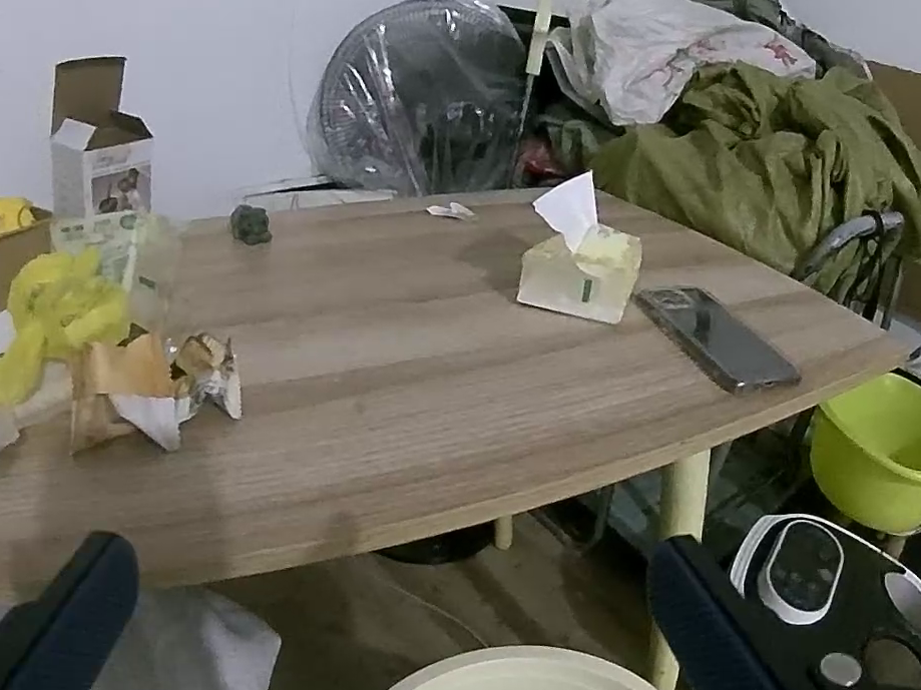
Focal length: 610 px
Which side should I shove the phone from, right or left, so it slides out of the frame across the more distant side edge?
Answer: Right
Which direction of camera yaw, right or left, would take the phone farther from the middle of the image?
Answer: Left
